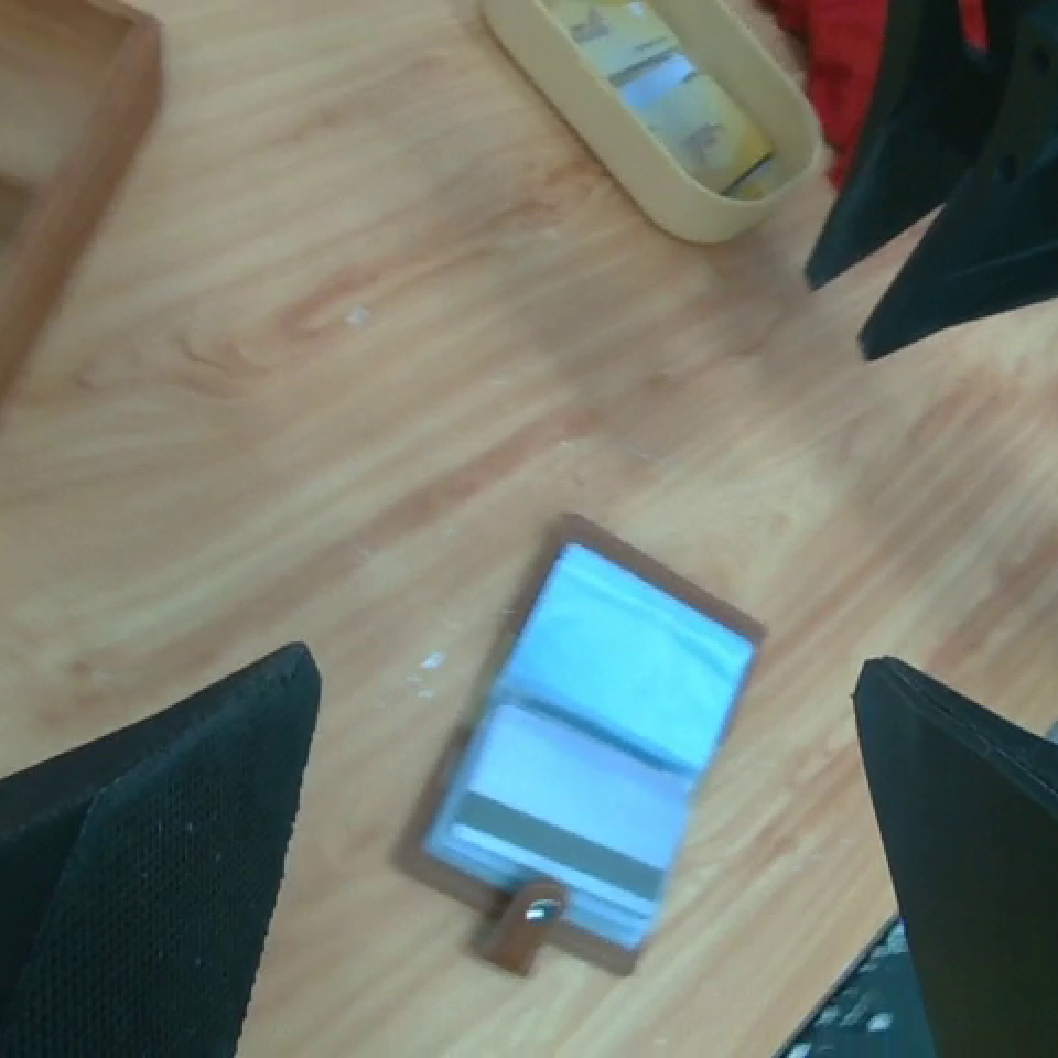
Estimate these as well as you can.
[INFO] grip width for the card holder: 9.7cm
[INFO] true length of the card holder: 17.3cm
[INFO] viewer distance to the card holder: 36.7cm
